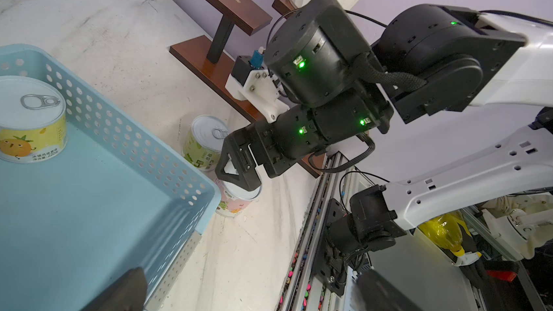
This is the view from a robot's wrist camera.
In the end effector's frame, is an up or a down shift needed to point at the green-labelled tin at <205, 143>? down
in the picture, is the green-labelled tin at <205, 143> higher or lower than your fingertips higher
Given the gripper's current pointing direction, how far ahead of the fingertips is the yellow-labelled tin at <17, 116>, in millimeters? 167
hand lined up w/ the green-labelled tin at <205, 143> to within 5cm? no
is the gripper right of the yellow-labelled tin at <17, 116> yes
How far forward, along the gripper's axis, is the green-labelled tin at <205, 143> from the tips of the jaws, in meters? 0.27
